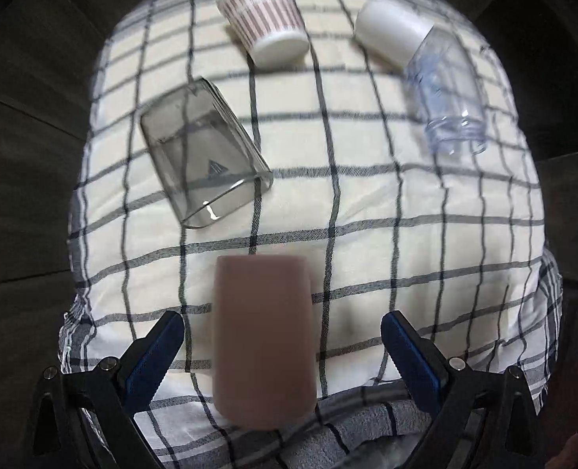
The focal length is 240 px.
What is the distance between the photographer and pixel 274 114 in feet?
0.63

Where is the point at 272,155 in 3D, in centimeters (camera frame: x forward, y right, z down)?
(19.1, -1.4, -6.5)

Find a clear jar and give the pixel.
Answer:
[447,95]

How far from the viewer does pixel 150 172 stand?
185mm

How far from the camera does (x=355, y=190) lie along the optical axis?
0.19 meters

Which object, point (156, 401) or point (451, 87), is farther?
point (451, 87)

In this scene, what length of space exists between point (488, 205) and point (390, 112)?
14.8cm

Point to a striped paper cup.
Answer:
(265, 17)

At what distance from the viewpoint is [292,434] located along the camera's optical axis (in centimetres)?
19.7

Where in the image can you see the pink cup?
(263, 340)

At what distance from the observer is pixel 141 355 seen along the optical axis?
67 mm

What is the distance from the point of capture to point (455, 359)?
6.4cm

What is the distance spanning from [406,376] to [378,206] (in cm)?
14.4

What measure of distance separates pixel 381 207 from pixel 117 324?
0.27m

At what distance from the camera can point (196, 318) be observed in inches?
7.29

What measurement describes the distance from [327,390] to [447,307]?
0.465ft

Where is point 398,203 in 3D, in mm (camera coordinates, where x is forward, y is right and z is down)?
(194, 95, -28)

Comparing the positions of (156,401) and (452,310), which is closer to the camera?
(156,401)

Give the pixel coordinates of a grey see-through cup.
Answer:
(202, 157)

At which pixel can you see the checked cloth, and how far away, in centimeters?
(423, 253), 19.4 centimeters

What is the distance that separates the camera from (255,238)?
18.9 centimetres

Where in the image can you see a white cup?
[390, 28]
